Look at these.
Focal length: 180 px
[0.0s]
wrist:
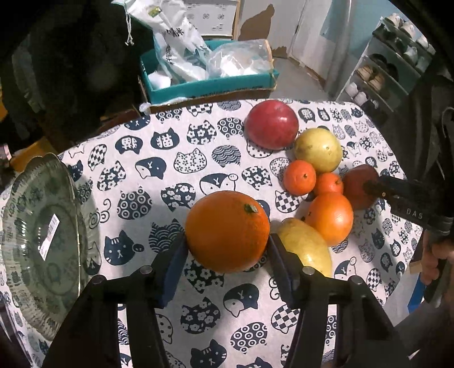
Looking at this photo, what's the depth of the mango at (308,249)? approximately 13.4 centimeters
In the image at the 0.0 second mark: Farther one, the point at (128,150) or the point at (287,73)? the point at (287,73)
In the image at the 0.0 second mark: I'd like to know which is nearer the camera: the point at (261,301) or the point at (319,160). the point at (261,301)
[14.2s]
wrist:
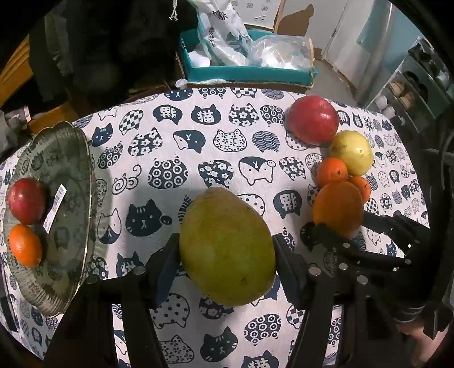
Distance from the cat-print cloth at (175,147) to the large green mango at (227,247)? approximately 13.5 centimeters
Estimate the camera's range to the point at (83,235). approximately 14.9 centimeters
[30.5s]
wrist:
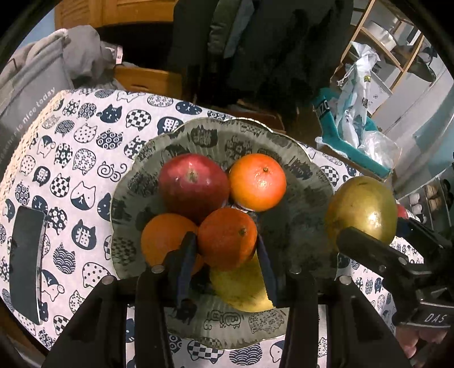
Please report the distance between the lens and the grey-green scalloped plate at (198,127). approximately 23.0 centimeters
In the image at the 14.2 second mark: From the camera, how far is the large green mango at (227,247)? approximately 8.3 centimeters
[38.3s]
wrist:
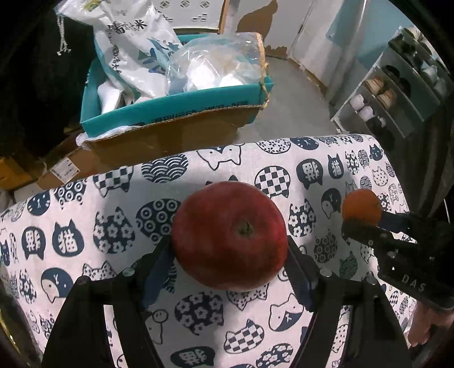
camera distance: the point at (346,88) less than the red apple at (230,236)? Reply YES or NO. NO
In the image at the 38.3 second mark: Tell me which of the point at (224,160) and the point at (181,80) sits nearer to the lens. the point at (224,160)
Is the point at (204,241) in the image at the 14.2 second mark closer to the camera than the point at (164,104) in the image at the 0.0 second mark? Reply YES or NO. YES
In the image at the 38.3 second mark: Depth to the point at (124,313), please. approximately 4.2 centimeters
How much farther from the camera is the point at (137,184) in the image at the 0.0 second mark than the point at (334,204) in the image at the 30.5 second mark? 7.0 centimeters
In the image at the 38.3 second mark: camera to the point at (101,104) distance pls approximately 24.8 centimeters
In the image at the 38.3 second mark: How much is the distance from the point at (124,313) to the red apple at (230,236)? approximately 5.8 centimeters
